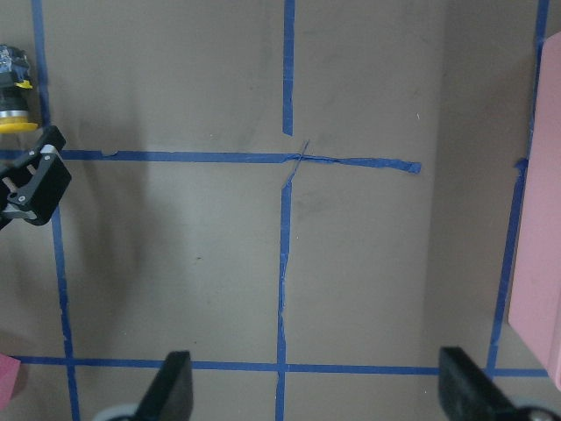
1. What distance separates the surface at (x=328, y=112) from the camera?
15.8 inches.
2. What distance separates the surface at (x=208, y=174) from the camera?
16.5 inches.
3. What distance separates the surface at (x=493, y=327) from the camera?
17.7 inches.
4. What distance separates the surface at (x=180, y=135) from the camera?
16.1 inches.
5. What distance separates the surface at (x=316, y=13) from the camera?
15.0 inches.
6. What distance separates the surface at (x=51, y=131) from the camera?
14.6 inches.
